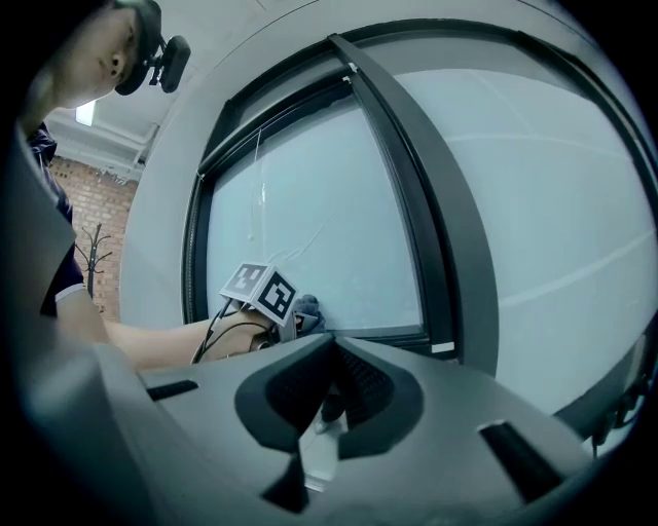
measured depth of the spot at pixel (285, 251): 41.7 centimeters
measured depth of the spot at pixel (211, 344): 14.8 centimeters
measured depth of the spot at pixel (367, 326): 31.2 centimeters
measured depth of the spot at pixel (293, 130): 47.3 centimeters
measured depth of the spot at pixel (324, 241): 37.2 centimeters
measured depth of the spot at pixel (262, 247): 45.4 centimeters
